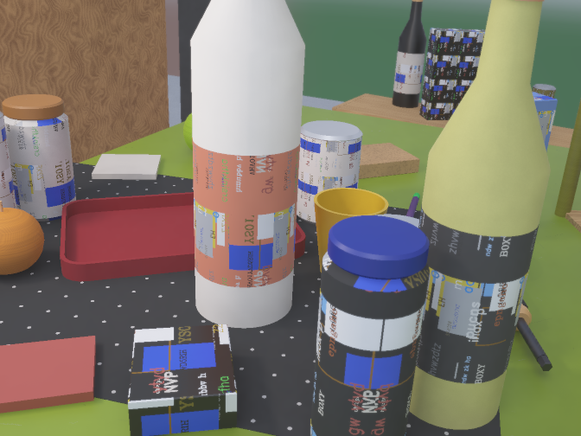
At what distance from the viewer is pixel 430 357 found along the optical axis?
0.43m

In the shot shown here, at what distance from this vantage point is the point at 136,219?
735mm

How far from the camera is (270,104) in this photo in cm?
47.2

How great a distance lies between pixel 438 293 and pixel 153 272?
316 mm

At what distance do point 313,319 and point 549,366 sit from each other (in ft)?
0.65

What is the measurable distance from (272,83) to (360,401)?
233 mm

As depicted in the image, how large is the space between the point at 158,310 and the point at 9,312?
0.409 feet

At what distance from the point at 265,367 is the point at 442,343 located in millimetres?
148

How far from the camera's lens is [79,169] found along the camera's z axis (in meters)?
0.89

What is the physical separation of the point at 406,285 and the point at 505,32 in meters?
0.15

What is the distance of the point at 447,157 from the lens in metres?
0.38

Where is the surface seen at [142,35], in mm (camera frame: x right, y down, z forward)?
(-302, -373, 1305)

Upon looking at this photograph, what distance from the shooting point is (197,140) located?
1.640 feet

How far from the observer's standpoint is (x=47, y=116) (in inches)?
26.86

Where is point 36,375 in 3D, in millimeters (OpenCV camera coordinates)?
(-183, 114, 466)

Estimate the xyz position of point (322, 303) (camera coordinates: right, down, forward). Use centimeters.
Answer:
(1.9, 5.0, 37.5)

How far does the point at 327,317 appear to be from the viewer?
0.37 metres

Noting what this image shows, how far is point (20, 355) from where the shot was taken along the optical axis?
48.7cm
